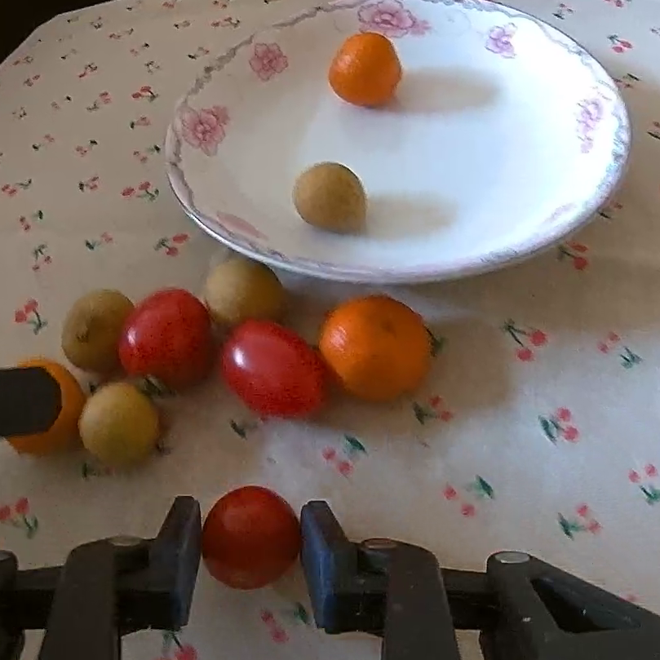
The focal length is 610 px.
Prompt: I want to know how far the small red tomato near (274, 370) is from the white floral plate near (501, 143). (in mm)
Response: The actual distance between the small red tomato near (274, 370) and the white floral plate near (501, 143) is close to 139 mm.

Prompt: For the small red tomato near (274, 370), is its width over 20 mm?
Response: yep

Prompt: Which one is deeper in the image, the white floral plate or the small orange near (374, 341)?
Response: Between the small orange near (374, 341) and the white floral plate, the object deeper in the scene is the white floral plate.

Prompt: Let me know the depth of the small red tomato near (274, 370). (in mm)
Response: Relative to the camera, the small red tomato near (274, 370) sits at a depth of 180 mm.

